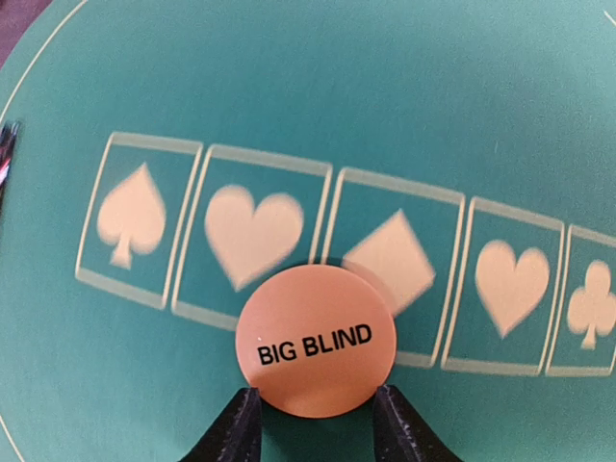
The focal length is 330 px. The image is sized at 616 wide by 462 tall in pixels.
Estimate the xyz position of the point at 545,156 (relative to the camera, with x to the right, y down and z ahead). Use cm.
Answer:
(8.9, -2.8, 10.2)

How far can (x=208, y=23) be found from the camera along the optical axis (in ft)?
0.37

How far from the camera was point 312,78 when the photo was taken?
0.11 m

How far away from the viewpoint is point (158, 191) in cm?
10.4

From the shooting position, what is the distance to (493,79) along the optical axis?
0.348ft

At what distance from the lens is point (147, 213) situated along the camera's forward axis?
104 mm

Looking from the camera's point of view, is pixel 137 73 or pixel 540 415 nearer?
pixel 540 415

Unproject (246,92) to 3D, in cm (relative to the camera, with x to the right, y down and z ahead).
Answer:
(-2.3, -4.8, 10.8)

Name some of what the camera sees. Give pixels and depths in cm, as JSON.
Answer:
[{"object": "green mat", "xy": [289, 67], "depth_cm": 10.8}, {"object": "orange disc", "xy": [316, 339], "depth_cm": 9.0}]

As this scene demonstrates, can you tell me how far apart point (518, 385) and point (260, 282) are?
9.9 cm

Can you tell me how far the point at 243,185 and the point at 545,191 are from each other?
0.359 feet

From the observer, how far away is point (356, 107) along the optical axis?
0.11 metres

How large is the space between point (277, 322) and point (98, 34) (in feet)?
0.52

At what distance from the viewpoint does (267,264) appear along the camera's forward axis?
0.10 metres

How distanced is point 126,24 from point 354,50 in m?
0.11

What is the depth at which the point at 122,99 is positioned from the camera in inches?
4.33
